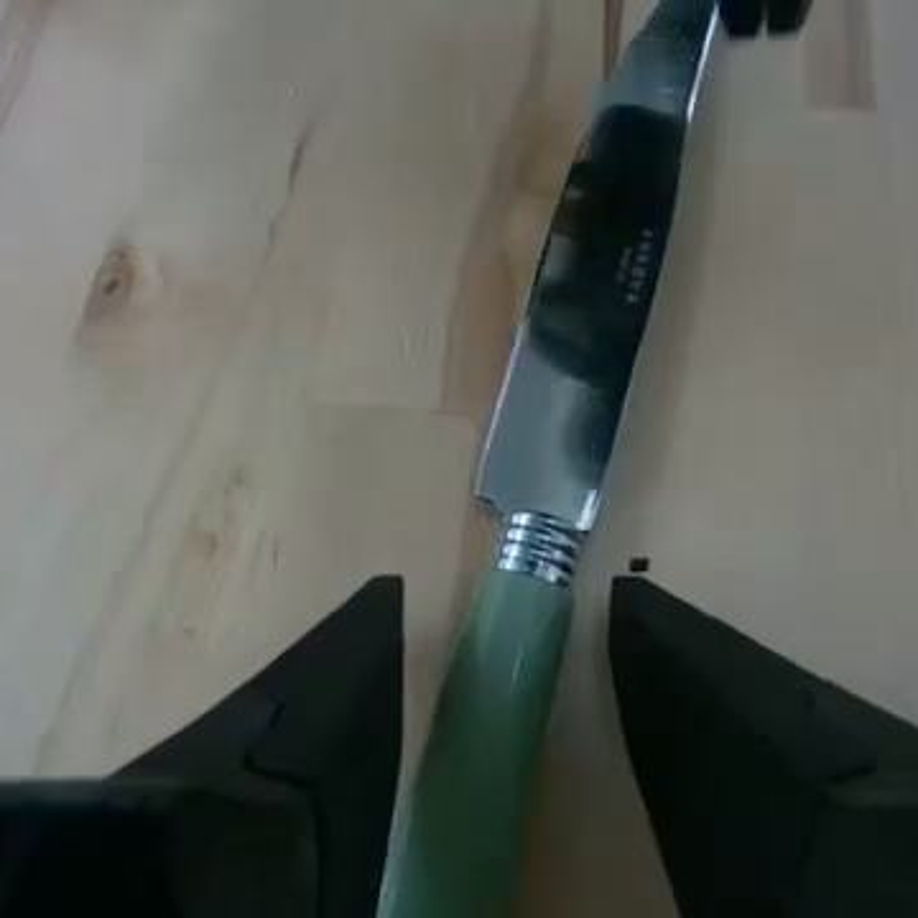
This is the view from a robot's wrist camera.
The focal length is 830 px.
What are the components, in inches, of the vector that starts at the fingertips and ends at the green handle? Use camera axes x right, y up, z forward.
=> -0.3, -1.0, -0.3
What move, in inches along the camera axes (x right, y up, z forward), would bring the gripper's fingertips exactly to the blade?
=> 0.3, 1.0, 0.3
